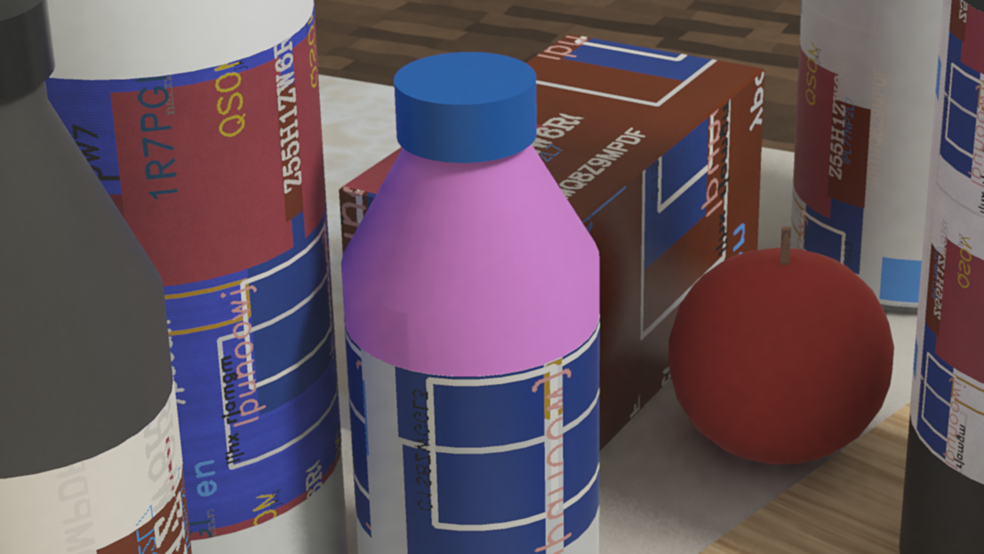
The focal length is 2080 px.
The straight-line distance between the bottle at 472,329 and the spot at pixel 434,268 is 0.6 inches.
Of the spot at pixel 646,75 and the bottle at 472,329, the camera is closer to the bottle at 472,329.
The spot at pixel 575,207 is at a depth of 20.9 inches.
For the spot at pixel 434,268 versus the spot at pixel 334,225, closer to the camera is the spot at pixel 434,268.
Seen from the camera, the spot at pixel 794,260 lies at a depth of 21.4 inches.
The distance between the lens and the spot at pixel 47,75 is 13.6 inches.
